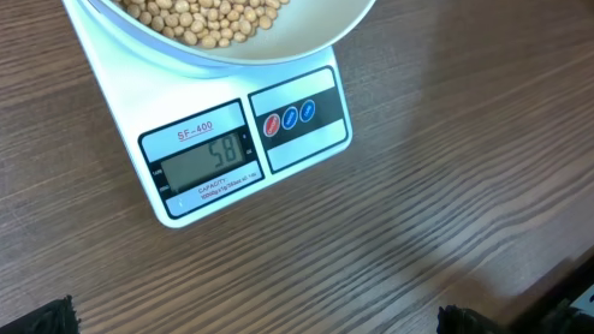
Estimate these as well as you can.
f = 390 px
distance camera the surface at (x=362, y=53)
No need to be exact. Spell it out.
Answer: Twelve inches.
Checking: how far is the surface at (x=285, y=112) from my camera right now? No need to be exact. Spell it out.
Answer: Ten inches.
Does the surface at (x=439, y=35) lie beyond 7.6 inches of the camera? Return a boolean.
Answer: True
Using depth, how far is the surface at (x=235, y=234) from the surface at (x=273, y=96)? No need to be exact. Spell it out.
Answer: Four inches.
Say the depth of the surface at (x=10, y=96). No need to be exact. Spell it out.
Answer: Eight inches.
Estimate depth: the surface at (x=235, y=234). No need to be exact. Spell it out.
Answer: Ten inches.
